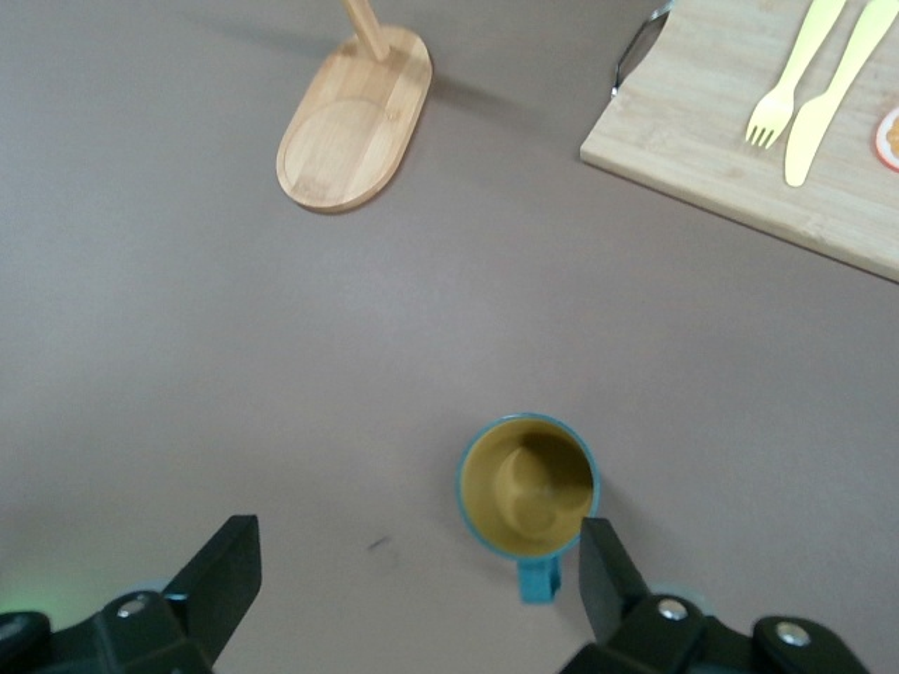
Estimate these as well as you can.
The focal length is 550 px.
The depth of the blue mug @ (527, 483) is 0.398 m.
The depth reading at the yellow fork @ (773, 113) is 0.416 m.
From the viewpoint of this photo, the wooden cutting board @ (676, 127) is 0.441 m away.
